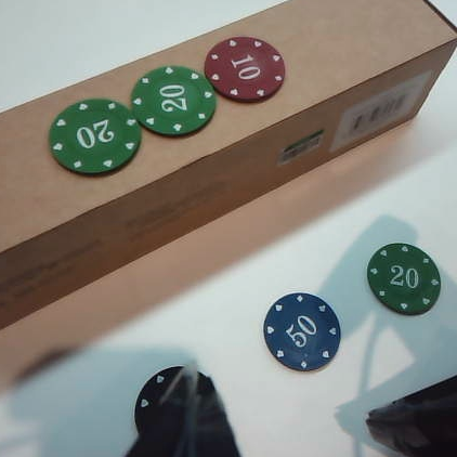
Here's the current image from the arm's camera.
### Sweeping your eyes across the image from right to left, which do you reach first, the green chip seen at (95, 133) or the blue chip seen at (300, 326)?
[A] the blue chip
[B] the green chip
[A]

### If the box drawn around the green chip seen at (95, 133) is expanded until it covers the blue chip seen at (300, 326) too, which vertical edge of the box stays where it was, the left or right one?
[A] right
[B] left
[B]

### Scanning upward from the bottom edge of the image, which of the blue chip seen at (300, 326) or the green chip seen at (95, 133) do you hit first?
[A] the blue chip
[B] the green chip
[A]

